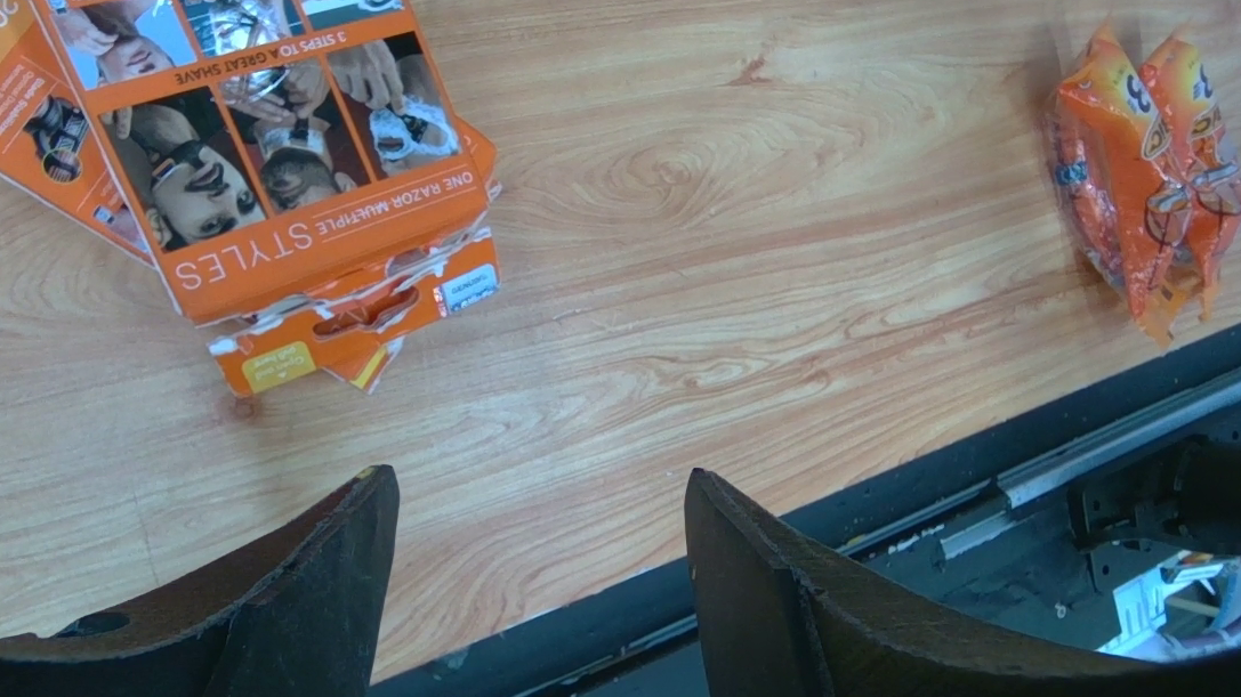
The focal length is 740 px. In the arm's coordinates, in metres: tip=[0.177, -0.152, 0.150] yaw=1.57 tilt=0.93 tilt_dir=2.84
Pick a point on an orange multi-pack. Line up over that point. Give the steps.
Orange multi-pack: at (1120, 177)
Where the gripper would land: (405, 437)
Offset right in the picture ≈ 0.366 m
Offset up in the picture ≈ 0.132 m
Picture right, in the arm's axes = (cos(yaw), sin(yaw)) = (cos(1.57), sin(1.57)) = (0.001, 1.000)
Picture up, in the arm's axes = (-sin(yaw), cos(yaw)) = (-1.000, 0.001)
Move = offset right × picture right + offset up × picture up = 0.366 × (0.001, 1.000) + 0.132 × (-1.000, 0.001) = (-0.132, 0.366) m
Target = tip + move = (0.177, -0.152) + (-0.132, 0.366) = (0.045, 0.214) m
Length of the move = √((-0.132)² + 0.366²) = 0.389 m
Lined up already (within 0.02 m)? 0.389 ≥ 0.02, so no
